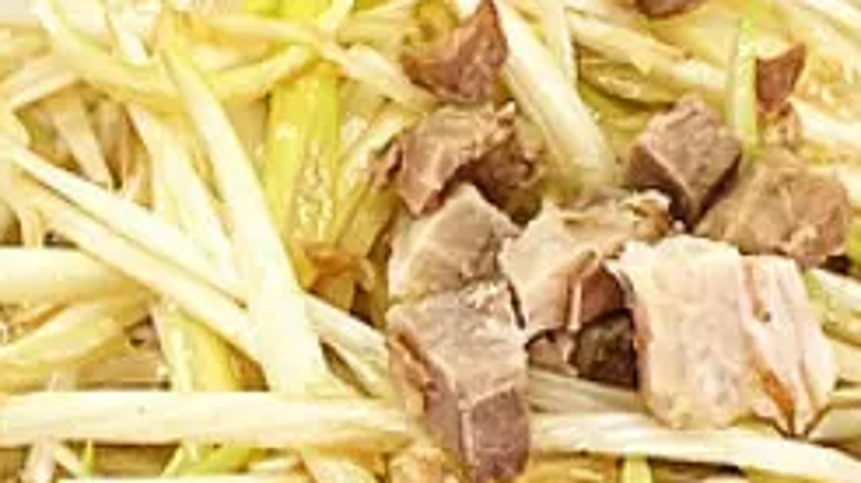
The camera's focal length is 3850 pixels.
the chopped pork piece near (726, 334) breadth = 17 mm
